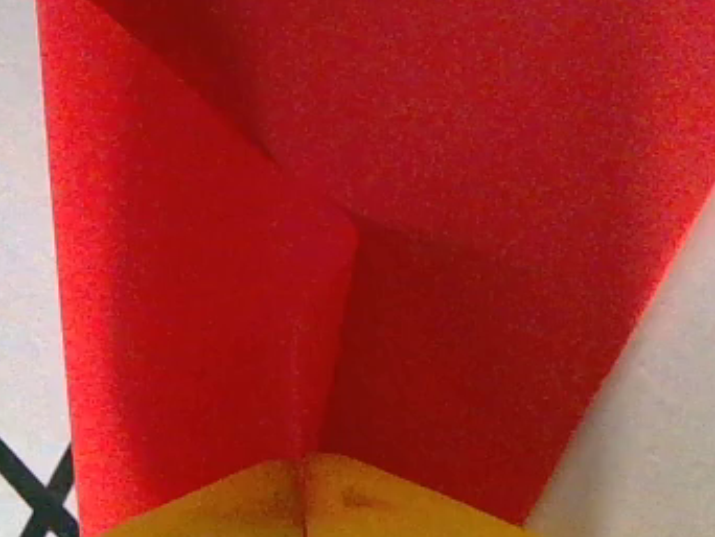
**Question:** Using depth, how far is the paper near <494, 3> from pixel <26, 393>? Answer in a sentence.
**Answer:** I get 85mm.

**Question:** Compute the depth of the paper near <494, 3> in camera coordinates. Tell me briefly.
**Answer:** Around 93mm.

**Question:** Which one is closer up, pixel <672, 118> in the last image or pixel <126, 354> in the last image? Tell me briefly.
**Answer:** Closer: pixel <672, 118> in the last image

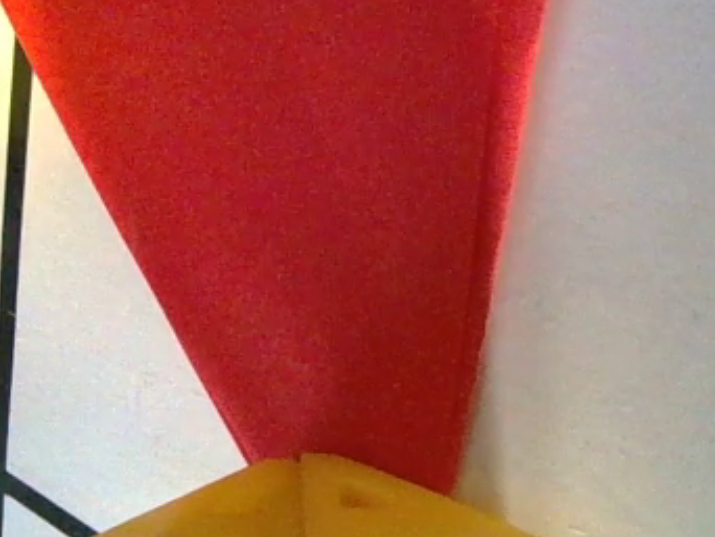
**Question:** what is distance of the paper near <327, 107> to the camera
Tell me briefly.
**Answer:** Close to 82mm.

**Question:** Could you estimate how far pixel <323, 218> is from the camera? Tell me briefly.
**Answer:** Estimated at 85mm.

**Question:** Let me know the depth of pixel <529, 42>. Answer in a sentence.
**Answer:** It's about 72mm away.

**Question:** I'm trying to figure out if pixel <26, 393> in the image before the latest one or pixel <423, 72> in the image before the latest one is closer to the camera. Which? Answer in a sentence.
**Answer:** Pixel <423, 72> in the image before the latest one is nearer the lens.

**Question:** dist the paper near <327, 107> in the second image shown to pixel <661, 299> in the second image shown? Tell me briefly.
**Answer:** approx 35mm

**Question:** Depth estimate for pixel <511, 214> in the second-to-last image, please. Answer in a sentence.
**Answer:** It's about 90mm away.

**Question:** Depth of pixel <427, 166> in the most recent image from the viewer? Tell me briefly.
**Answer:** Around 79mm.

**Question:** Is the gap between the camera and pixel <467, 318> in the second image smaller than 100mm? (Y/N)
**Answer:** Y

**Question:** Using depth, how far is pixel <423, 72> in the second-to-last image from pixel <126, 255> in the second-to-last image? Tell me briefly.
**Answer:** Close to 47mm.

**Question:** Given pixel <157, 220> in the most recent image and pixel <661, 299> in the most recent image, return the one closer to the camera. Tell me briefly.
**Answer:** Closer: pixel <661, 299> in the most recent image

